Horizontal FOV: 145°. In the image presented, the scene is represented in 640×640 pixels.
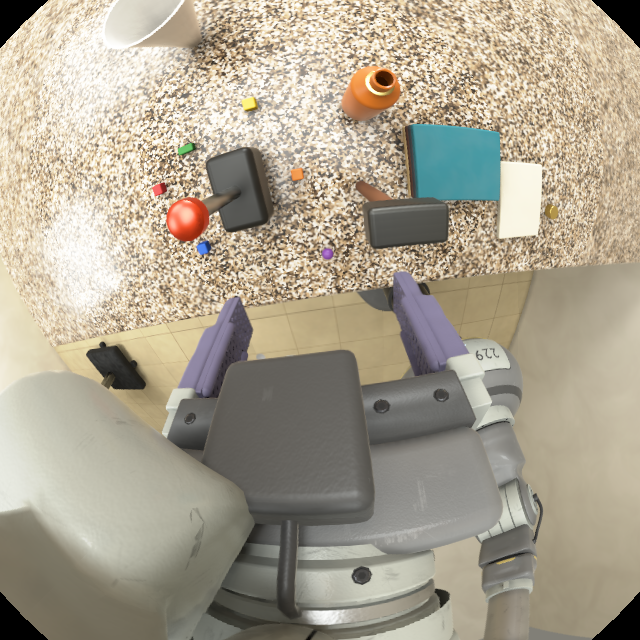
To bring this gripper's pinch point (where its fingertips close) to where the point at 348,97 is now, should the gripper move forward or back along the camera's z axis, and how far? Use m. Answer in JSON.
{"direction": "forward", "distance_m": 0.025}

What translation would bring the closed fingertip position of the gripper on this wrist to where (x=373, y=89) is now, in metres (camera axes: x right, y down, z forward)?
(0.047, -0.185, -0.010)

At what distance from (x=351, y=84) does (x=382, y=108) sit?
3.7 cm

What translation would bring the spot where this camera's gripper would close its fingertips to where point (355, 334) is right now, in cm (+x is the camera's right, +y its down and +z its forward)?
(23.7, 10.7, 151.1)

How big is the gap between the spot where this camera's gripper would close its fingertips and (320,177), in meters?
0.225

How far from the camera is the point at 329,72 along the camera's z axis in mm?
207

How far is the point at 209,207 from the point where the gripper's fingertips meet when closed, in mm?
119

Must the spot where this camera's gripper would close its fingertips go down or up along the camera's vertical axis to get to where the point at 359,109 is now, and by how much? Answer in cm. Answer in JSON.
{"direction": "up", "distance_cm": 20.0}

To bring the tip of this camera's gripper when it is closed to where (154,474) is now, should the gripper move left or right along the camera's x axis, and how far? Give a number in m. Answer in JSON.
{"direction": "left", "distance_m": 0.018}

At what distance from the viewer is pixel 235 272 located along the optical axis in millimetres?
380

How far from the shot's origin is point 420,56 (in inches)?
7.11

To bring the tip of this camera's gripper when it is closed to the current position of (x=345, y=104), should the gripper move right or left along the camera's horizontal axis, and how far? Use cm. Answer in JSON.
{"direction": "right", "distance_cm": 3.0}

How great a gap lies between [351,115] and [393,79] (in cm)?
11.1

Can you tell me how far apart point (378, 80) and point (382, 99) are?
55 mm

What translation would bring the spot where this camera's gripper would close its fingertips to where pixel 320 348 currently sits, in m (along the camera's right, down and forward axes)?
(0.005, 0.208, 1.583)

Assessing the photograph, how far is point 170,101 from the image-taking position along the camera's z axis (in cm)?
20.9

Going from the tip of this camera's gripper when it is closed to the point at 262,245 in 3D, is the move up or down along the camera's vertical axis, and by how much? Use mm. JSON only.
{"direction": "up", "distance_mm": 99}

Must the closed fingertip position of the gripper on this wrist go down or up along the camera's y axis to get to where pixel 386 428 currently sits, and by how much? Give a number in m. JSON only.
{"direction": "down", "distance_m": 0.039}

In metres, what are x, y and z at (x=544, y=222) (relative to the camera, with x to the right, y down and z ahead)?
(0.412, -0.179, 0.309)

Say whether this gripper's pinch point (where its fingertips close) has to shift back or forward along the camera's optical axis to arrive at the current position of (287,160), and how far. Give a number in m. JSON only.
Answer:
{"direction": "forward", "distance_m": 0.124}
